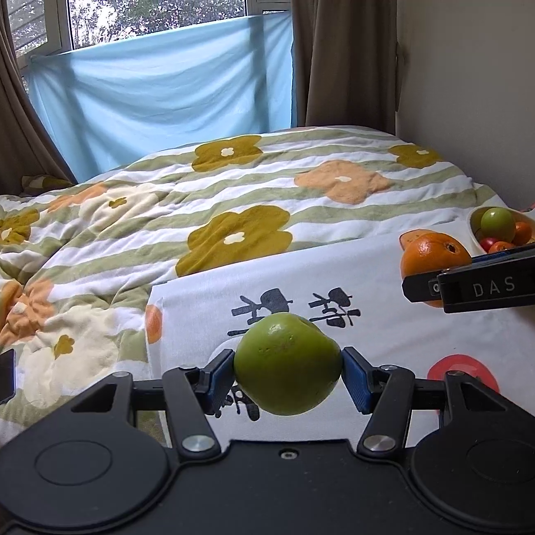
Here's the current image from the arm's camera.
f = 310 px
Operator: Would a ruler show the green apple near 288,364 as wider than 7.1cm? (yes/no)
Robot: no
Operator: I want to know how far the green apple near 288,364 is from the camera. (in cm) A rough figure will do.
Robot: I'd estimate 12cm.
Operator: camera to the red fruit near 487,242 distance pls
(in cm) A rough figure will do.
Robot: It's roughly 34cm from the lens.
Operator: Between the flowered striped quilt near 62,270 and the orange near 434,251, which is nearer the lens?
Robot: That's the orange.
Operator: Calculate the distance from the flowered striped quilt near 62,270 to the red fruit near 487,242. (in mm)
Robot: Approximately 933mm.
